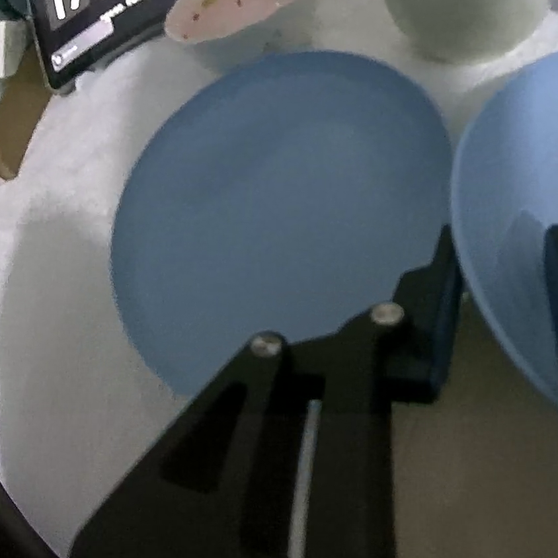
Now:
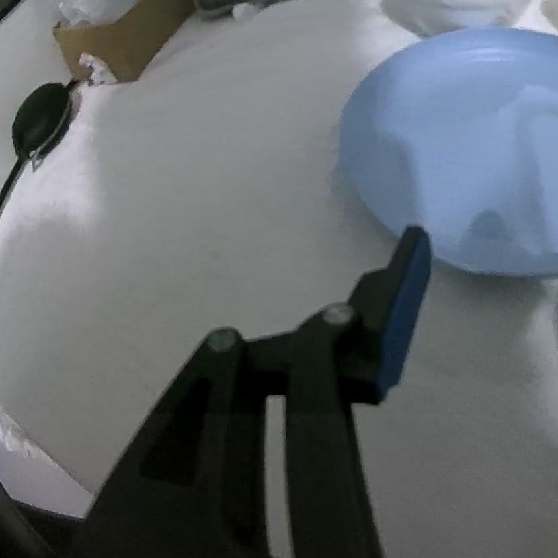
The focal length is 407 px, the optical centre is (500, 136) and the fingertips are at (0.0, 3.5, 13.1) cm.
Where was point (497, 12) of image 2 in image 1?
[264, 39]
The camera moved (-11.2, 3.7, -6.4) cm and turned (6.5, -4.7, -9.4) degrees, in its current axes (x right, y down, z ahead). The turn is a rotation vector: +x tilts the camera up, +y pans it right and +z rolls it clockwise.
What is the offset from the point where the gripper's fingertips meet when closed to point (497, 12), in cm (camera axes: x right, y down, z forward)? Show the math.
Match in image 1: (264, 39)
Lens distortion: too large to triangulate
Depth by eye ≈ 28.5 cm
Right of the camera ≈ -0.2 cm
Down from the camera ≈ -9.0 cm
From the fingertips = (right, down, depth) - fingertips = (-0.2, -9.0, 28.5) - (0.0, 3.5, 13.1) = (-0.2, -12.5, 15.4) cm
Would the fingertips close on that exact spot? no
